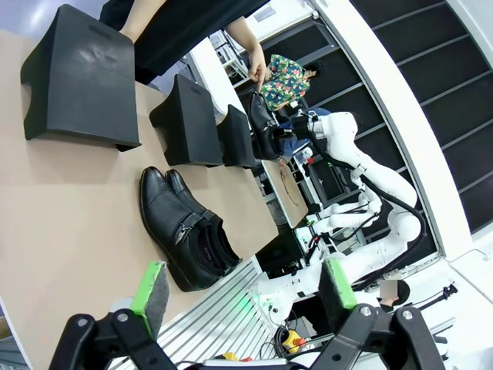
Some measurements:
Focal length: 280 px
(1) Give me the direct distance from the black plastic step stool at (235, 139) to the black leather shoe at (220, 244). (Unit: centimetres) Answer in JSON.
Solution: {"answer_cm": 56.7}
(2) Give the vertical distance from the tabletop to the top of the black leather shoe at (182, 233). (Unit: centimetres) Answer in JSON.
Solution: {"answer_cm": 8.8}
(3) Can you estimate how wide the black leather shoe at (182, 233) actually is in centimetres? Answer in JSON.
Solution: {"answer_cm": 10.1}
